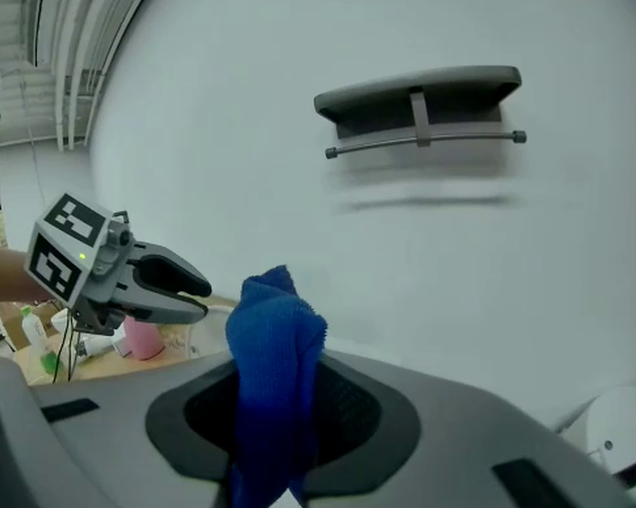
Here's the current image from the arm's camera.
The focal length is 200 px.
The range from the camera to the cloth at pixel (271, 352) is 6.9 cm.
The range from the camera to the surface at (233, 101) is 41.3 cm.
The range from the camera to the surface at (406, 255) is 35.3 cm.
